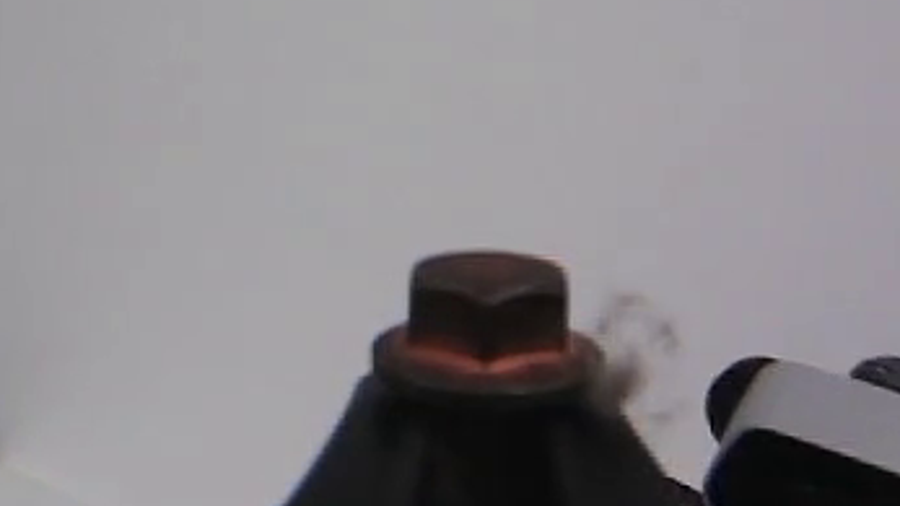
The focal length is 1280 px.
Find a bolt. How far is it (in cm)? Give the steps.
Location: (486, 323)
Endpoints: (408, 306), (569, 306)
Size in the image = 569 - 408 = 161 px
Actual size: about 1.4 cm
Depth = focal length * actual size / size in the image = 1280 * 1.4 / 161 = 11.1 cm
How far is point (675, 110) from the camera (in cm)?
66.7
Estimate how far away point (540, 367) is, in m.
0.107
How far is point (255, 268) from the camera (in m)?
0.764
